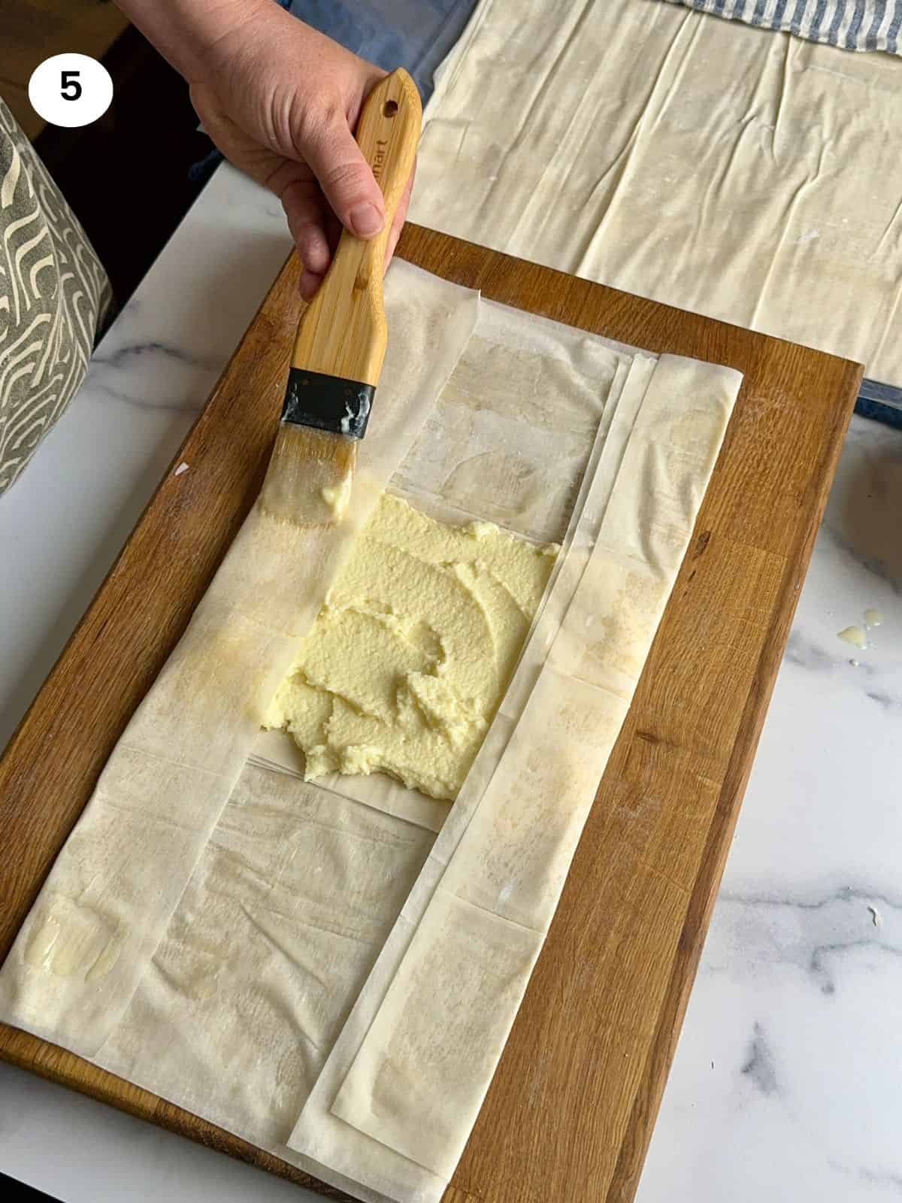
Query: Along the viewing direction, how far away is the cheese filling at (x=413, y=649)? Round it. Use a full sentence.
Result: The camera is separated from the cheese filling at (x=413, y=649) by 29 inches.
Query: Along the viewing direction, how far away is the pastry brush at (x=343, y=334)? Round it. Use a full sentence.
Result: The camera is separated from the pastry brush at (x=343, y=334) by 29 inches.
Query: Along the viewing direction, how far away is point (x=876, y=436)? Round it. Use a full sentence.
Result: The camera is separated from point (x=876, y=436) by 34 inches.
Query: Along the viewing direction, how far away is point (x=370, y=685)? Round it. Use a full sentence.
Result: The camera is separated from point (x=370, y=685) by 28 inches.
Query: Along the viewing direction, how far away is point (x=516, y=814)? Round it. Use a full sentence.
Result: The camera is separated from point (x=516, y=814) by 27 inches.
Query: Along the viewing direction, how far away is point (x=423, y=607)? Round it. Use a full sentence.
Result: The camera is separated from point (x=423, y=607) by 29 inches.
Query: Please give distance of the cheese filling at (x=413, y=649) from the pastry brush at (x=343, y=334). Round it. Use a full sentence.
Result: The Euclidean distance from the cheese filling at (x=413, y=649) to the pastry brush at (x=343, y=334) measures 6 inches.
